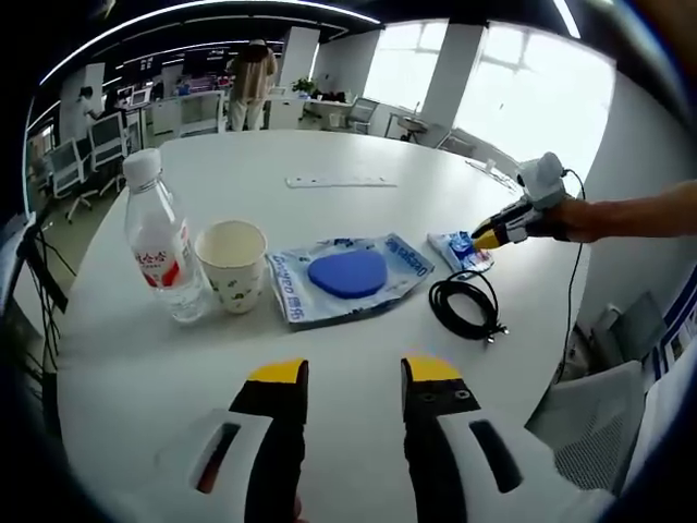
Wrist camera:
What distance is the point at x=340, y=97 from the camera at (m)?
3.034 m
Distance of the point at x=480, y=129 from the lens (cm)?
212.2 cm
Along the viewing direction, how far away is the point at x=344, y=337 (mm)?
237 mm
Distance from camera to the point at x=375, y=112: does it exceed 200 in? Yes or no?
No
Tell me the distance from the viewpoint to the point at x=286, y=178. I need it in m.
0.490 m
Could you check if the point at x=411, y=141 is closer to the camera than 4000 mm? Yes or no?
Yes
